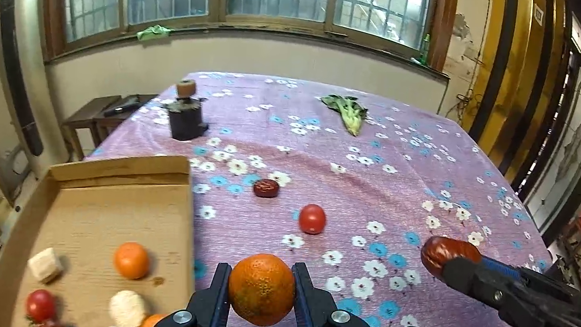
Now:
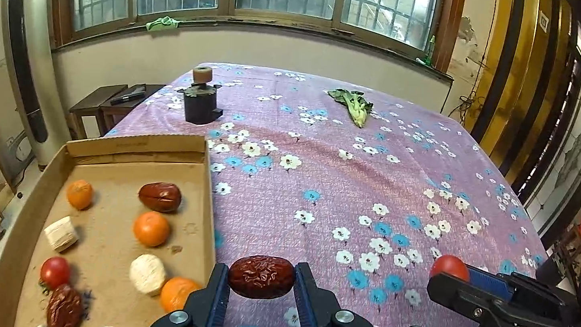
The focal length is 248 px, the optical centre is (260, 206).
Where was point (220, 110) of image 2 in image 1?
[206, 125]
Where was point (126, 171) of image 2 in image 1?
[109, 195]
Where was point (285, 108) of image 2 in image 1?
[274, 118]
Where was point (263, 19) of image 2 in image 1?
[255, 24]
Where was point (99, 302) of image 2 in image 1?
out of view
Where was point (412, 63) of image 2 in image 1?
[408, 64]
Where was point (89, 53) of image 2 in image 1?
[81, 64]
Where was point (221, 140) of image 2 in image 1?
[207, 158]
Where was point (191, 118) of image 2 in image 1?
[177, 134]
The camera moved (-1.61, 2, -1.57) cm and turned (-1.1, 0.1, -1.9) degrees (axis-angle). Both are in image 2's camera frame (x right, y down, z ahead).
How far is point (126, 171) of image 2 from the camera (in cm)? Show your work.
In image 1: (109, 195)
Lens distortion: too large to triangulate
Estimated depth ~ 27.8 cm
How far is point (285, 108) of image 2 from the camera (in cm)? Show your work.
In image 1: (274, 118)
Lens distortion: too large to triangulate
Estimated depth ~ 45.7 cm
